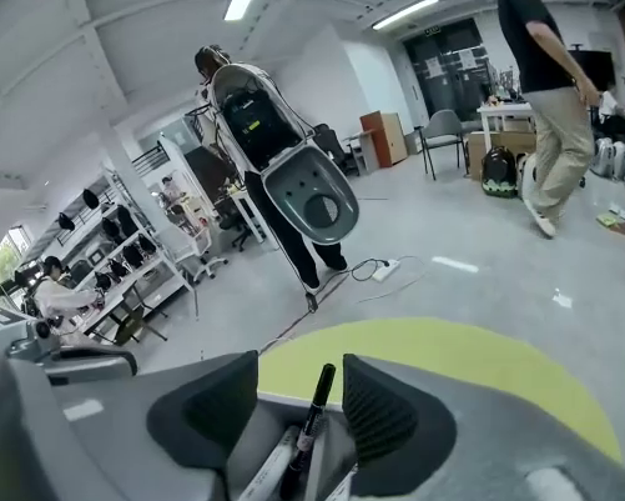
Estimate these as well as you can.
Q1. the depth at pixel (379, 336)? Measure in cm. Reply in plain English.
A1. From the lens, pixel (379, 336) is about 20.2 cm away.

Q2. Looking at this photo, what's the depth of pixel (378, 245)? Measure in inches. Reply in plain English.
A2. Pixel (378, 245) sits 56.1 in from the camera.

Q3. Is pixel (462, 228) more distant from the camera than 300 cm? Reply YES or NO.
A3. NO

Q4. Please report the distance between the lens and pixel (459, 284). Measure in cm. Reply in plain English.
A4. Relative to the camera, pixel (459, 284) sits at a depth of 87.3 cm.

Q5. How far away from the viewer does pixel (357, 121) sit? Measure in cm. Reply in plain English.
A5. In camera coordinates, pixel (357, 121) has a depth of 296.2 cm.

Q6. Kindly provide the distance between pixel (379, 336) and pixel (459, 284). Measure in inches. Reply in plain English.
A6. Pixel (379, 336) and pixel (459, 284) are 38.7 in apart.

